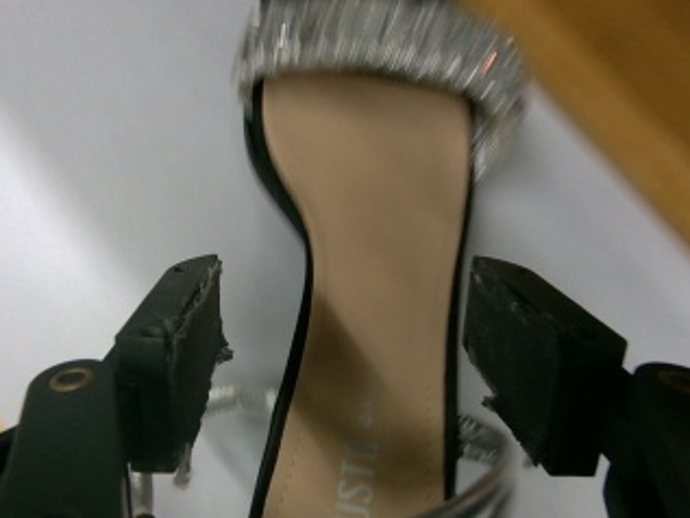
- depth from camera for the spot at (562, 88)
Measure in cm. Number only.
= 19.4
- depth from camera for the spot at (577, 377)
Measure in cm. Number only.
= 7.0
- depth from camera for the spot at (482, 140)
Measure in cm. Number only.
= 17.4
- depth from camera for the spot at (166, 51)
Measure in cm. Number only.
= 18.7
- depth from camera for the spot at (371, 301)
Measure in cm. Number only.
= 14.5
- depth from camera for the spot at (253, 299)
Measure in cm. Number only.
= 17.6
